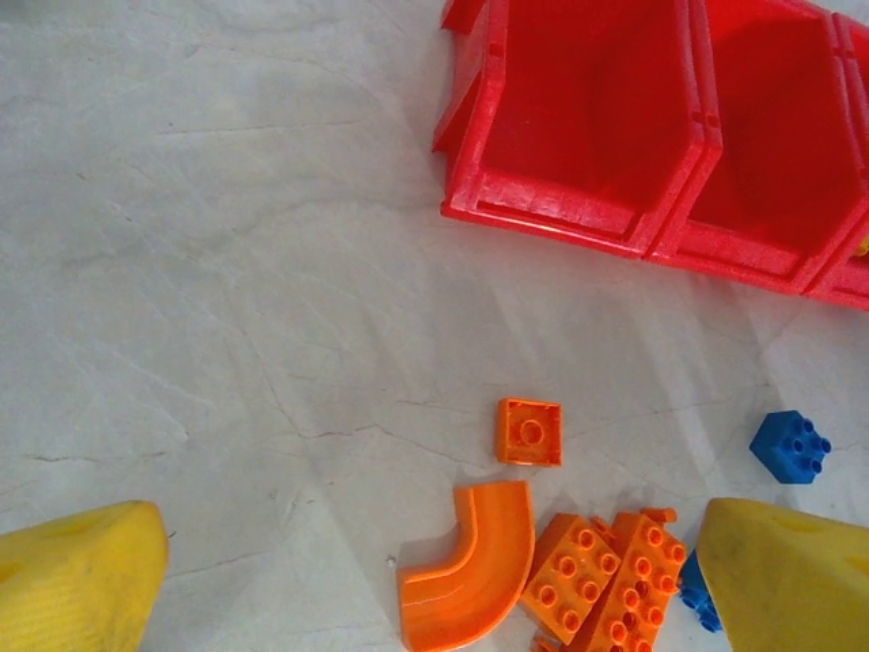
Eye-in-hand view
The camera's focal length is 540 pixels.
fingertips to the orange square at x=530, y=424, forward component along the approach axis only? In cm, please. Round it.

15 centimetres

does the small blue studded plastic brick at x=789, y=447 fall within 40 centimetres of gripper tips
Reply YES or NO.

YES

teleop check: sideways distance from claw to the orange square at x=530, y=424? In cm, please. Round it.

right by 5 centimetres

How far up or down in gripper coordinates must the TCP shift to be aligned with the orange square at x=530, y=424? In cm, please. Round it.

down by 9 centimetres

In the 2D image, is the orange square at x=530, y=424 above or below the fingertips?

above

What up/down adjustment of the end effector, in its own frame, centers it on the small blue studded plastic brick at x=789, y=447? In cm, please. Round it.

down by 13 centimetres

